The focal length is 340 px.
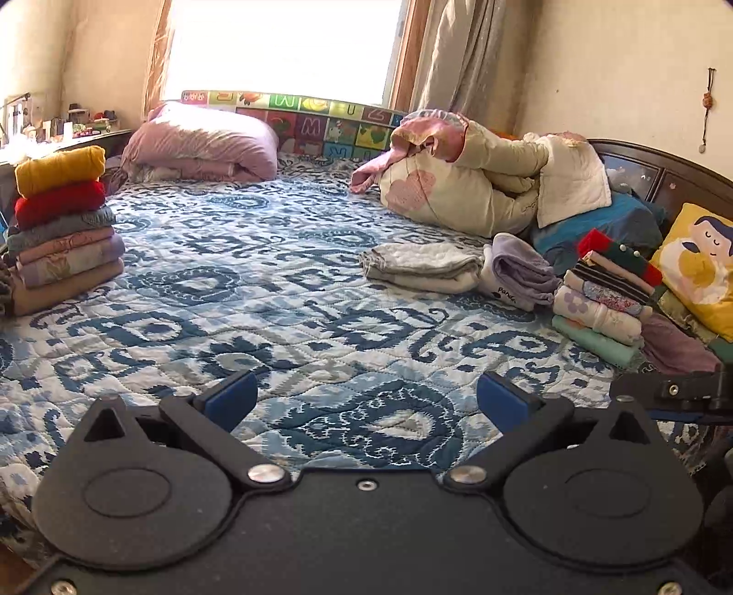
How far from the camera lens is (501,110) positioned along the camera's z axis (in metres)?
1.808

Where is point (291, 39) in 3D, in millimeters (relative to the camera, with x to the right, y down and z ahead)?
(-434, -1446, 1496)

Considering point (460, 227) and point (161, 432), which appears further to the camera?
point (460, 227)

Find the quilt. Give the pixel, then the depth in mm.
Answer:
(274,298), 544 mm

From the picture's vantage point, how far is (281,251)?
71.0 centimetres

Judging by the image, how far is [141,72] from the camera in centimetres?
130.7

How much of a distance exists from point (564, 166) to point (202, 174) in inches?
53.84

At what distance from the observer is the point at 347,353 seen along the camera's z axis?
45.9 cm

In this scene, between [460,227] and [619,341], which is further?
[460,227]

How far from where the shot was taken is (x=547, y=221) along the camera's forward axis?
1027mm

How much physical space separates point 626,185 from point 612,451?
3.876 ft

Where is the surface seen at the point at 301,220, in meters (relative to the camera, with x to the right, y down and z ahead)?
(-0.186, -0.208, 0.933)

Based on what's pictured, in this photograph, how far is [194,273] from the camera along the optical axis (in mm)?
565

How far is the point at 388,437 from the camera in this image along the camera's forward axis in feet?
1.130

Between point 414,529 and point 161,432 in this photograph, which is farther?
point 161,432

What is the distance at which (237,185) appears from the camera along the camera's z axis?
1190mm

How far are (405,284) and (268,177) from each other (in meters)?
0.933

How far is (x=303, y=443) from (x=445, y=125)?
0.944m
